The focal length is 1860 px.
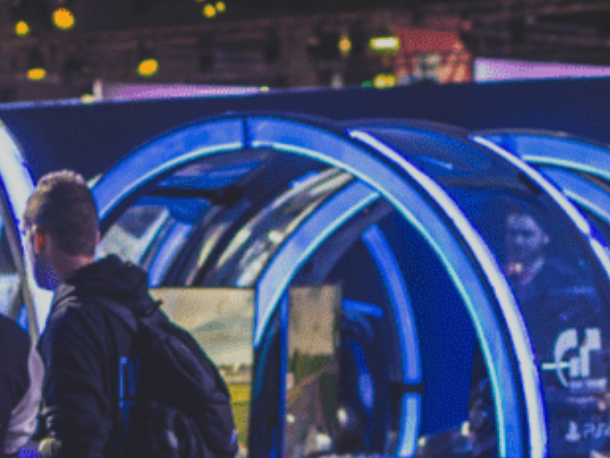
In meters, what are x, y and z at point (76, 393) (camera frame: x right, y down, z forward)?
(-0.51, 0.37, 4.12)

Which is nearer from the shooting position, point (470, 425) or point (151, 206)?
point (470, 425)

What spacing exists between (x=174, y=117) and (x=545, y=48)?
929 inches

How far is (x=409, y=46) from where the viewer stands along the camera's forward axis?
2520 centimetres

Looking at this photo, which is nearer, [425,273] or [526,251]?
[526,251]

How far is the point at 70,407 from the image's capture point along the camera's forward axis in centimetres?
411

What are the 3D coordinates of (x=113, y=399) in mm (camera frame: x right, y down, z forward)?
(-436, 390, 4224)

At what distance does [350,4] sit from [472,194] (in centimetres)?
2000

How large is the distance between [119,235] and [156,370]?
4.57 m

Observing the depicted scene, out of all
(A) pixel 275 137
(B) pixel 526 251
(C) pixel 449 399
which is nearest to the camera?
(A) pixel 275 137

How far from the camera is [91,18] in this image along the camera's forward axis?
3062 centimetres

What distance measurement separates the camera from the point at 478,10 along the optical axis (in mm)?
27249

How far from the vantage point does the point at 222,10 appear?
26474mm

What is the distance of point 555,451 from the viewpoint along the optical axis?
6.42 m

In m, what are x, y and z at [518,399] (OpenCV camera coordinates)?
(0.64, 0.52, 5.71)

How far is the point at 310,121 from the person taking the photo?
238 inches

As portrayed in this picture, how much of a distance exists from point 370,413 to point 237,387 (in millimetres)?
3773

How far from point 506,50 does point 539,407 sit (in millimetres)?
27012

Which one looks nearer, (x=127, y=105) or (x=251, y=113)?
(x=251, y=113)

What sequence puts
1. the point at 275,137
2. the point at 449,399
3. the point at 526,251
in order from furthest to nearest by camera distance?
1. the point at 449,399
2. the point at 526,251
3. the point at 275,137

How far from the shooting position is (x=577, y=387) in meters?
6.58

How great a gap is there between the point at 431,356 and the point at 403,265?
1.71 feet

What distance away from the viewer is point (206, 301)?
19.8 ft
